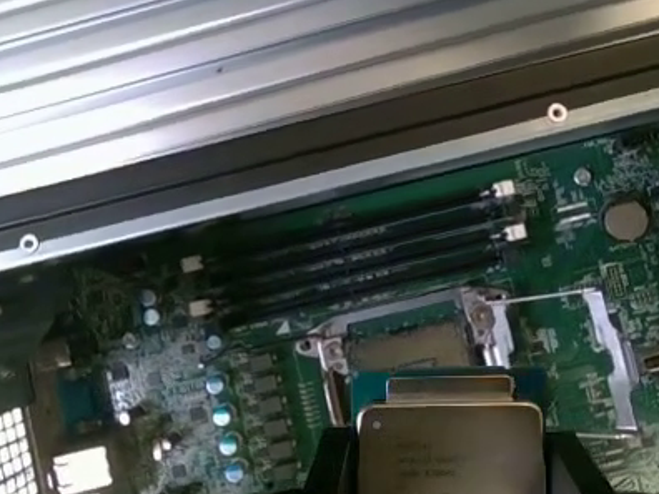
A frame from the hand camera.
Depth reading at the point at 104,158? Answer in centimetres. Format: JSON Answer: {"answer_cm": 36.5}
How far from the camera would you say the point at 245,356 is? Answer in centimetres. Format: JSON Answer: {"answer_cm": 32.8}
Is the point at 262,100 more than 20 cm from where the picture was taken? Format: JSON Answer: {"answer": true}
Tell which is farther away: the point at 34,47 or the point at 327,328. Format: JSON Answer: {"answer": "point at 34,47"}
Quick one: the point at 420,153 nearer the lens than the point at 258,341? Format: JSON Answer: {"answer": true}
